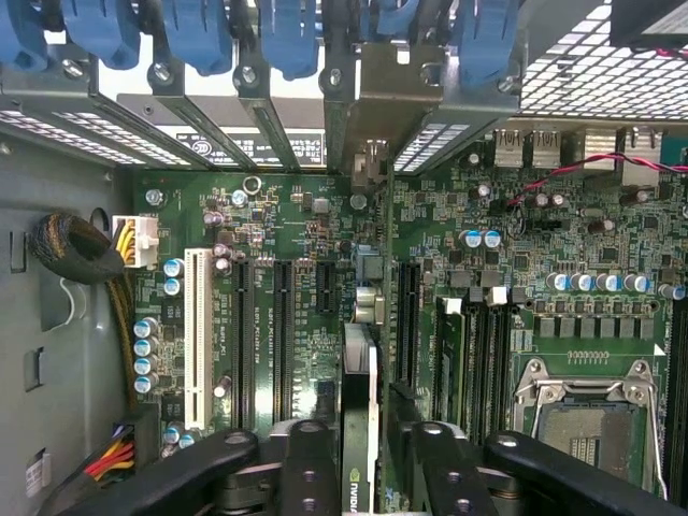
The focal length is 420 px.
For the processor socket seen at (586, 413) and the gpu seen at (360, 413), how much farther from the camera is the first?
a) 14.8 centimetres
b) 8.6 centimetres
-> b) 8.6 centimetres
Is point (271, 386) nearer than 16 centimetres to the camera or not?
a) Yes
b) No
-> b) No
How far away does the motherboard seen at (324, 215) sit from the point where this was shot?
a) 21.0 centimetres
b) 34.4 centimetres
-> a) 21.0 centimetres
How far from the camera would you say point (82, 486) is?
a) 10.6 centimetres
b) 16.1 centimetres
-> b) 16.1 centimetres
